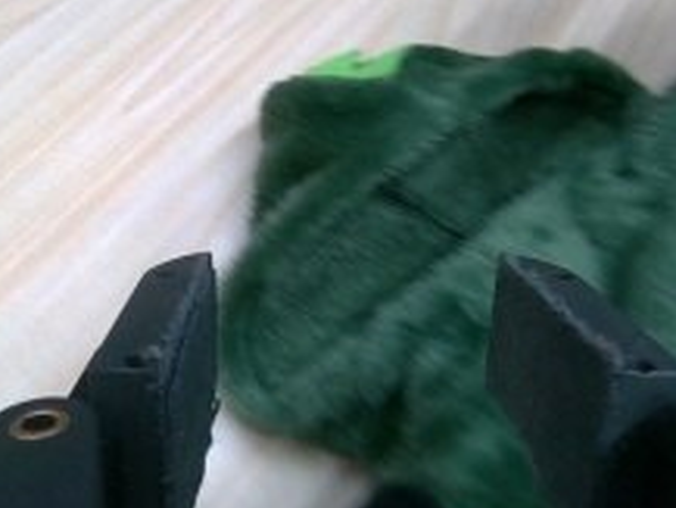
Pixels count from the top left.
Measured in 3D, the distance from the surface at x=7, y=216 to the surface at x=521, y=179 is 15 centimeters.
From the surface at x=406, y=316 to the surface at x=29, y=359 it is 10 centimeters.
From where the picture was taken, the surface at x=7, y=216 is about 19 centimeters away.
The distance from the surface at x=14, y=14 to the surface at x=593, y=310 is 24 centimeters.
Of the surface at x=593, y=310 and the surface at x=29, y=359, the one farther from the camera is the surface at x=29, y=359.
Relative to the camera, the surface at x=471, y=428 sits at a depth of 12 centimeters.
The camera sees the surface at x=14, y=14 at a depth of 25 centimeters.
